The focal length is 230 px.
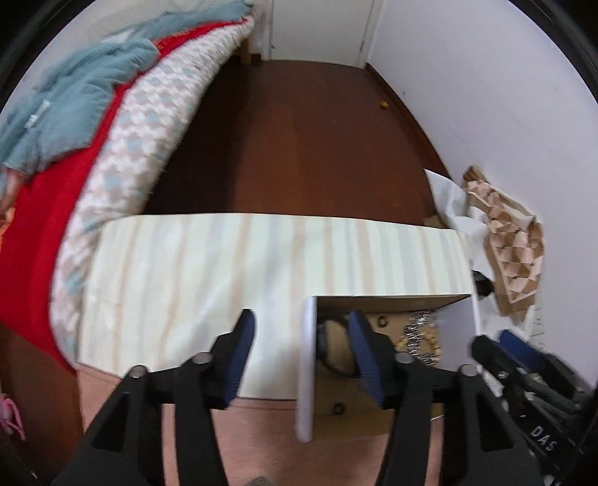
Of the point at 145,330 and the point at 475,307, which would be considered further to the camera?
the point at 145,330

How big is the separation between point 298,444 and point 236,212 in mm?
750

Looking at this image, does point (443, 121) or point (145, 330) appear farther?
point (443, 121)

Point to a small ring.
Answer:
(382, 321)

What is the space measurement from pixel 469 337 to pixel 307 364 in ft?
0.58

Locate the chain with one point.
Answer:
(419, 330)

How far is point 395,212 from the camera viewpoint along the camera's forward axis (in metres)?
0.88

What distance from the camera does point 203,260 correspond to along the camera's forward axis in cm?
25.2

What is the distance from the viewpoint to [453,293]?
0.27m

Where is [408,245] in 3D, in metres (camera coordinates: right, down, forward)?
(0.147, -0.011, 0.289)

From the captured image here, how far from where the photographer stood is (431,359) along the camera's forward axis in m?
0.22

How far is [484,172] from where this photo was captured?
68.3 centimetres

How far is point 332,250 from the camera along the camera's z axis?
0.27 m

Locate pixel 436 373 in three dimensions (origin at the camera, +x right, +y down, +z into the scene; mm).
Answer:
(53, 46, 69)

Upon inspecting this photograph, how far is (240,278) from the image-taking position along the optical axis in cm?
24.4

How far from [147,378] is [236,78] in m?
1.83

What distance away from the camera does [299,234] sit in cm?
27.6

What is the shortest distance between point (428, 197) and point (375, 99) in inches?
35.40

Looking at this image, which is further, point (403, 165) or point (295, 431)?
point (403, 165)
